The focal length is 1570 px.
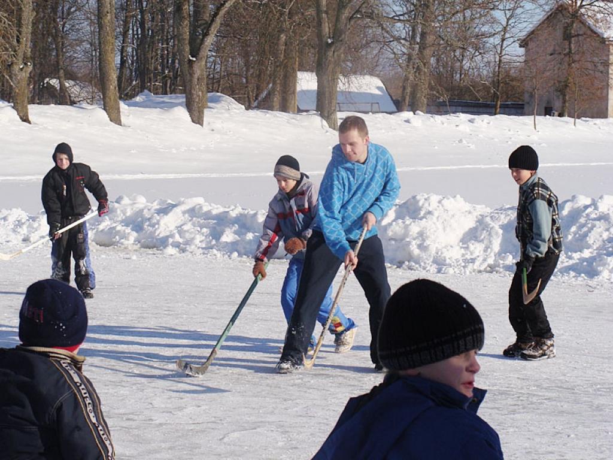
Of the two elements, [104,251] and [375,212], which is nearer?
[375,212]

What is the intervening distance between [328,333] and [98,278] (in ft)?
16.0

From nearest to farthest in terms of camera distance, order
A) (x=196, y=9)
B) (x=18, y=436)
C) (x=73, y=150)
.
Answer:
(x=18, y=436), (x=73, y=150), (x=196, y=9)

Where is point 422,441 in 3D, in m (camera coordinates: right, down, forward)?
(0.21, 0.38, 2.84)

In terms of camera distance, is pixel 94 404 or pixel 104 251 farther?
pixel 104 251

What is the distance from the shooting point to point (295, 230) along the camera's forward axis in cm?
1016

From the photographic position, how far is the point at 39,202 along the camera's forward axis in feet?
82.2

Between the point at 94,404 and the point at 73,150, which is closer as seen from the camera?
the point at 94,404

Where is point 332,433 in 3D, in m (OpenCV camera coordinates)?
(0.05, 0.42, 3.27)

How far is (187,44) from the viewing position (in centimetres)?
4758

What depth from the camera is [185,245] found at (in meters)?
19.4

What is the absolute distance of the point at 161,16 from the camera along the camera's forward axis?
78.8 metres

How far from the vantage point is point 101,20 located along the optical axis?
43.6m

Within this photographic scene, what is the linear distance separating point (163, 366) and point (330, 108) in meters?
41.8

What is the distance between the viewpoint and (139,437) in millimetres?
7420

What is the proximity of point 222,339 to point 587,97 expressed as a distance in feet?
232

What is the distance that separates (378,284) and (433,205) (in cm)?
942

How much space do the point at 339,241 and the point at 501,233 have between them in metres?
8.90

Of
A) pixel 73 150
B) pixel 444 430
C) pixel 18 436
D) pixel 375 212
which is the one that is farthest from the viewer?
pixel 73 150

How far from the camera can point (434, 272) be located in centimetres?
1670

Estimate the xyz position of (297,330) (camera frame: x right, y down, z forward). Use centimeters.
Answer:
(-6, 61, 954)

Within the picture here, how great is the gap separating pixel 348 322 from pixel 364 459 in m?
7.73

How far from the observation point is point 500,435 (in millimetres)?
7556
